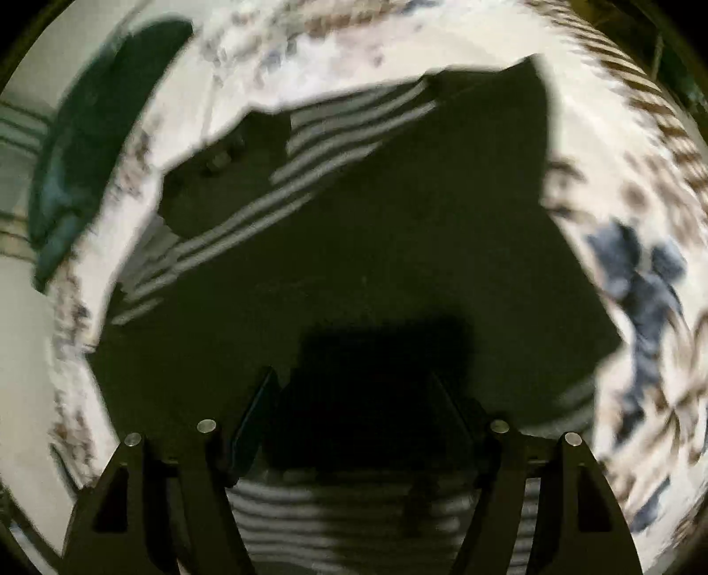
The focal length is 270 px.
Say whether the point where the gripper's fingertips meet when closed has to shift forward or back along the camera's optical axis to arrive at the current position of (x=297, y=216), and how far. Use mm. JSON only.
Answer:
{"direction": "forward", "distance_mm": 37}

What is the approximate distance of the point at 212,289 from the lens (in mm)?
184

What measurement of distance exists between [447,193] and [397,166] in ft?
0.117

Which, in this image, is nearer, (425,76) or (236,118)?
(425,76)

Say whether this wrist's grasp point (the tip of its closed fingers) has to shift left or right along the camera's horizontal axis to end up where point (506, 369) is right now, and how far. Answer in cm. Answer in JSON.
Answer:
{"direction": "right", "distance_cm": 7.4}

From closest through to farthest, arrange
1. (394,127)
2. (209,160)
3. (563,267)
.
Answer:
(563,267), (394,127), (209,160)

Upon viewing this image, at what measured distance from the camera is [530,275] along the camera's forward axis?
0.377 ft

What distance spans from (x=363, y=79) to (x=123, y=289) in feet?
1.128

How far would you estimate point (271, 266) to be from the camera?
0.549 ft

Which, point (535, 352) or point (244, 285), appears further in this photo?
point (244, 285)

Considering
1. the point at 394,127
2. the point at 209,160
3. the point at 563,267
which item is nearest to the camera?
the point at 563,267

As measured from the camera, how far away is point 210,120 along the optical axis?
243 mm

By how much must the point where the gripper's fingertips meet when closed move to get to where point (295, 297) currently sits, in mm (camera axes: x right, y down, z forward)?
(-34, -38, 29)

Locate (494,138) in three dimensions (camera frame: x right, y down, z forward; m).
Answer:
(0.090, -0.102, 0.133)

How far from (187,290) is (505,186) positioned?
23.9 cm

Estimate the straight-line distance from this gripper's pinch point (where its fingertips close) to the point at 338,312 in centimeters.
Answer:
3.6

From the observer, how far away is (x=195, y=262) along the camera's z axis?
0.194 meters

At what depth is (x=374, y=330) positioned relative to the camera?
140 mm

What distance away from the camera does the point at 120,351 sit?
23.0 centimetres

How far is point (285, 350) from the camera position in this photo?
15.6cm

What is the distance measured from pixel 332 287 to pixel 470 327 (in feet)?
0.252

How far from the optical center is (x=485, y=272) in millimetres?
124

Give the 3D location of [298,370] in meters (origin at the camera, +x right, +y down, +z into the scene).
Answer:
(-0.030, 0.041, 0.151)

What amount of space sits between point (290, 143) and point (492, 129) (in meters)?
0.148

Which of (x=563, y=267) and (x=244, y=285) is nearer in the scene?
(x=563, y=267)

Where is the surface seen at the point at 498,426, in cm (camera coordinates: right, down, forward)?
(4.7, 4.1, 7.2)
